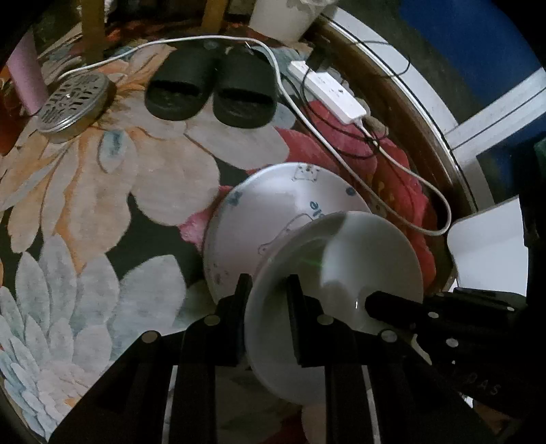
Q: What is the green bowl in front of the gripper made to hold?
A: The bowl is white, not green.
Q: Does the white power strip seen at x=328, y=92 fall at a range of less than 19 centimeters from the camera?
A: No
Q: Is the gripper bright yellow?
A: No, it's black.
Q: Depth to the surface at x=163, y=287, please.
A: 18.8 centimeters
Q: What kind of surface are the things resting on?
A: They are on a dark cloth with a large floral pattern in tan, grey and red.
